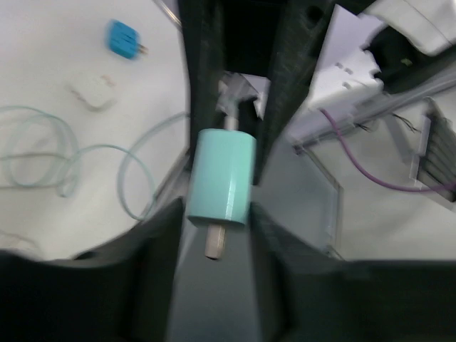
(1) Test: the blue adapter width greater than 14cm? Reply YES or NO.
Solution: NO
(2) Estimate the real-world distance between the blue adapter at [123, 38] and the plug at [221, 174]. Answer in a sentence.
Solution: The estimated distance from the plug to the blue adapter is 49.8cm.
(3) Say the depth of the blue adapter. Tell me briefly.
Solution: The camera is separated from the blue adapter by 51.4cm.
